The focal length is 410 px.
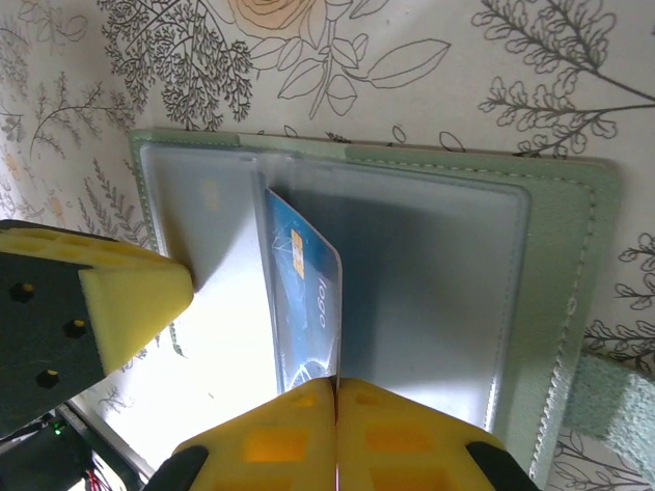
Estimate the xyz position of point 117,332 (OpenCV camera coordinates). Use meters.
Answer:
(-0.066, 0.027, 0.127)

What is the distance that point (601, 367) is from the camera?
86mm

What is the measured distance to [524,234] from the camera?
8.0 cm

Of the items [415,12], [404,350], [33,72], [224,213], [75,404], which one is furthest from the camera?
[75,404]

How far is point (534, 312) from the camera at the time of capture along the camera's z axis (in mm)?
85

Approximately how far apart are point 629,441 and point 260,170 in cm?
11.2

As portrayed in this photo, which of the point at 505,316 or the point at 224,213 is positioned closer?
the point at 505,316

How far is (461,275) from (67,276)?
0.360 feet

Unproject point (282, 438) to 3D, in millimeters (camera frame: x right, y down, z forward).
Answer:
(-8, 34, 71)

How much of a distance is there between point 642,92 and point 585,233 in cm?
2.6

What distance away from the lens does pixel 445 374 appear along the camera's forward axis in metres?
0.104

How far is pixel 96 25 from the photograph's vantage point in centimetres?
15.8

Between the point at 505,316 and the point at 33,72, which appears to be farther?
the point at 33,72

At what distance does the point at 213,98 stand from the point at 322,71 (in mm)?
45

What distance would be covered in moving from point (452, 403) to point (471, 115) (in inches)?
2.83

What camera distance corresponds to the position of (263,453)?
70 mm

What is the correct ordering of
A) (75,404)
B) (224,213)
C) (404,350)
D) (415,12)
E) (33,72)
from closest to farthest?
(415,12) → (404,350) → (224,213) → (33,72) → (75,404)

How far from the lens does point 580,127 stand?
0.247 ft

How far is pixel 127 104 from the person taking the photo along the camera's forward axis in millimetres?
163

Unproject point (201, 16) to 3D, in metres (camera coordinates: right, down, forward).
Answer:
(-0.038, -0.070, 0.123)

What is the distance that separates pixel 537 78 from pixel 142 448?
13.52 inches

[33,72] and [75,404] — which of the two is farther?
[75,404]

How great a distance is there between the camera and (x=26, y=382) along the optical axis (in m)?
0.120
